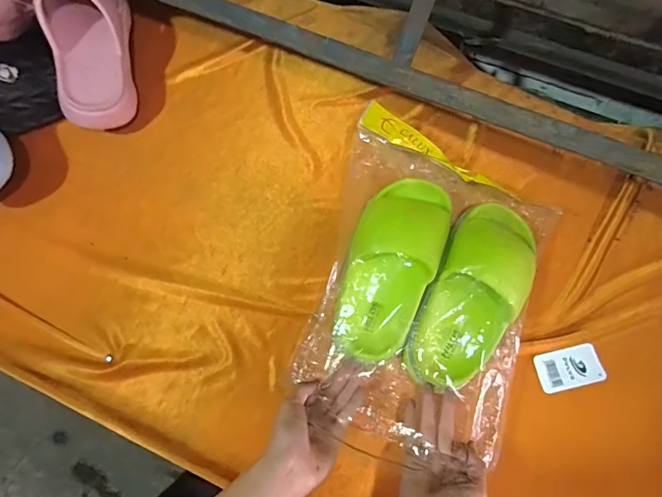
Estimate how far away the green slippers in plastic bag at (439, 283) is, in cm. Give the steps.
Edges: (437, 146), (354, 449)
Physical size ~ 36.3 cm
Size in pixels = sqrt((437 - 354)**2 + (449 - 146)**2) = 314 px
Focal length ~ 420 px
Depth = focal length * physical size / size in pixels = 420 * 36.3 / 314 = 48.6 cm
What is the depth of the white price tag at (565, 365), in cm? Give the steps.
Edges: (537, 376), (600, 360)
Physical size ~ 7.8 cm
Size in pixels = sqrt((600 - 537)**2 + (376 - 360)**2) = 65 px
Depth = focal length * physical size / size in pixels = 420 * 7.8 / 65 = 50.4 cm
